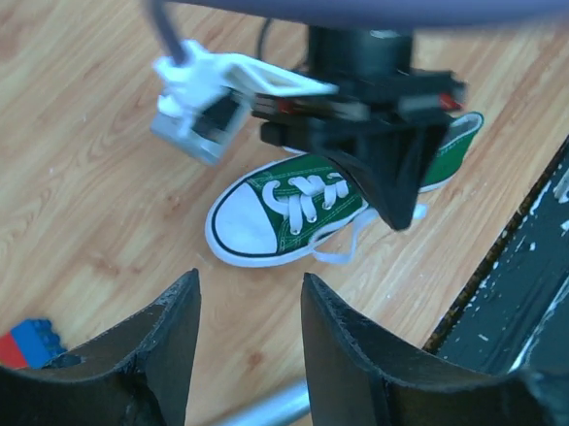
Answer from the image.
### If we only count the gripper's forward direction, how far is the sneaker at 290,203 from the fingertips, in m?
roughly 0.169 m

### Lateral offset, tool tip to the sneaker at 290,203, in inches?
right 1.3 in

